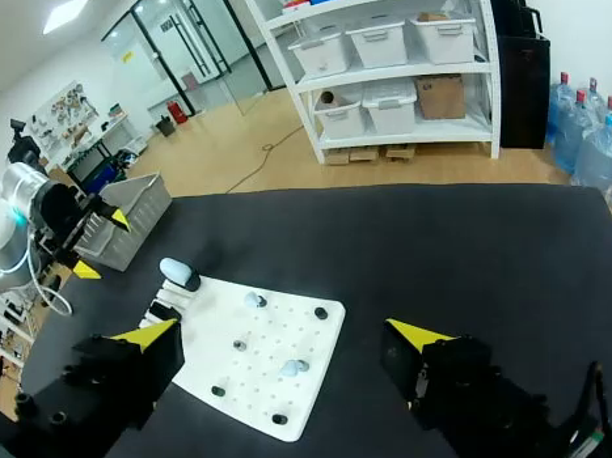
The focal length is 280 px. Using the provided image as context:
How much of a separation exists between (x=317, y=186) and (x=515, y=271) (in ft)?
5.000

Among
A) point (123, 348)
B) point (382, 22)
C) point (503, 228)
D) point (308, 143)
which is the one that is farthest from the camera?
point (308, 143)

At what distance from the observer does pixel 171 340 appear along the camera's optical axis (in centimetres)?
9.1

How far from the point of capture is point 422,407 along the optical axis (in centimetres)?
6.4

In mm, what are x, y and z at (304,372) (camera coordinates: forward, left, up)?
(251, 0, -143)

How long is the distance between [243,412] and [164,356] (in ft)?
0.686

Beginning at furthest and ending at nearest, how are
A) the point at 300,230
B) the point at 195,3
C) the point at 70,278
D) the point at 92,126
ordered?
the point at 92,126 > the point at 195,3 > the point at 70,278 > the point at 300,230

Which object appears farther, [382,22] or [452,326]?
[382,22]

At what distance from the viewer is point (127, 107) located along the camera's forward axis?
394.4cm

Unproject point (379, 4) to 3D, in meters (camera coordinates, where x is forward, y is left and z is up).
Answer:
(1.270, -0.483, 1.408)

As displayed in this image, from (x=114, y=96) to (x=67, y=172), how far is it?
1814 mm

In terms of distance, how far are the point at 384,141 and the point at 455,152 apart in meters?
0.460

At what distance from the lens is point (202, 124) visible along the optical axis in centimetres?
358.3

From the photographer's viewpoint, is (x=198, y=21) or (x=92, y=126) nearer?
(x=198, y=21)

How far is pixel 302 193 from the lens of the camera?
1.487 feet

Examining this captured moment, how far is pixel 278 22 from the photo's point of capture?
1.156 meters

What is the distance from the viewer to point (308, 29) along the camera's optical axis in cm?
155.7

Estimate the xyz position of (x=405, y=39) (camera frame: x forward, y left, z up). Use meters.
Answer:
(1.214, -0.572, 1.055)

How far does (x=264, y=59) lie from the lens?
3.187m

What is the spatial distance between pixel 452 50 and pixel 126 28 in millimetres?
4745

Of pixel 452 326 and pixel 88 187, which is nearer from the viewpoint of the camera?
pixel 452 326

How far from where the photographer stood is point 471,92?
59.16 inches

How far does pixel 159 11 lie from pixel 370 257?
14.961 feet
